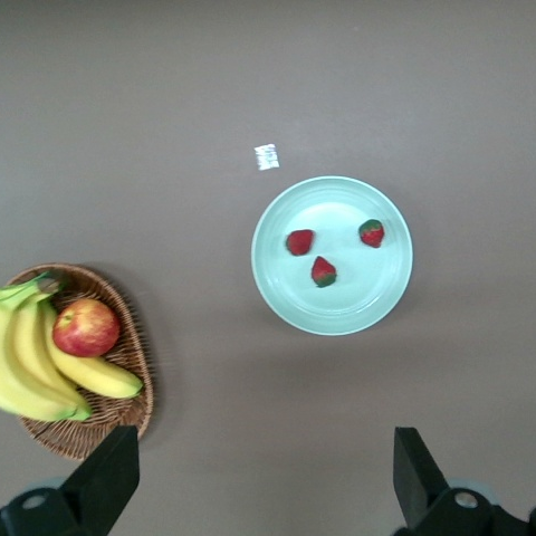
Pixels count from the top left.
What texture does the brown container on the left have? Woven, like wicker
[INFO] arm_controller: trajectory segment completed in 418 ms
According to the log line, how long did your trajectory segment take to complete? The trajectory segment took 418 ms.
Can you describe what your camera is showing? A grey surface holds a basket with bananas and an apple, a light turquoise plate with three strawberries, and a small whitish scrap, with two dark gripper fingers at the bottom edge.
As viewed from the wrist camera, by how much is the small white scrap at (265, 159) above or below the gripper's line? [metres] up: 0.172 metres
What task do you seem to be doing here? You seem to be moving or sorting fruit between the basket and the plate.
